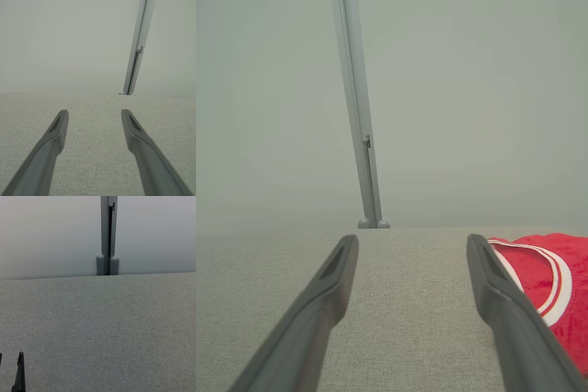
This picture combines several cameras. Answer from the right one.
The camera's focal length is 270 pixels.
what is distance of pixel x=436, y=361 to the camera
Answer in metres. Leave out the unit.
0.247
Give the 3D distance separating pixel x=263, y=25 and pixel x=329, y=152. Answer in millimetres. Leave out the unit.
350
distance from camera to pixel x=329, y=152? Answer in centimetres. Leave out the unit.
81.8
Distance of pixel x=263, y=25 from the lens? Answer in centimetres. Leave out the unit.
72.8
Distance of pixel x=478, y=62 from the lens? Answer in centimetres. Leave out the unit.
66.5
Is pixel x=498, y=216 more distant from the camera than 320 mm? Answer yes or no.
Yes.
